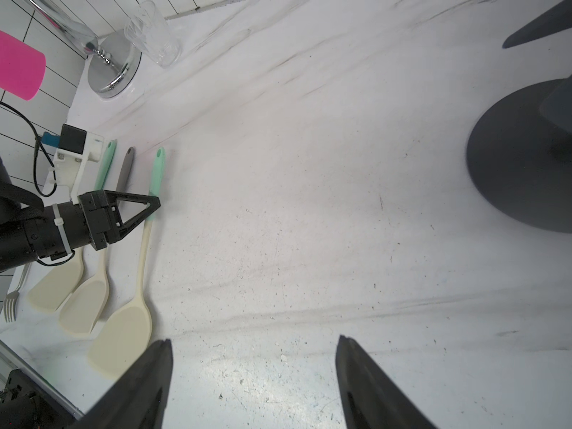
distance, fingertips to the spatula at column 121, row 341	0.377 m
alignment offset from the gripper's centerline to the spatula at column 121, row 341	0.208 m left, then 0.249 m down
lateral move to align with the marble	0.089 m right
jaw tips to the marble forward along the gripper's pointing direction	0.193 m
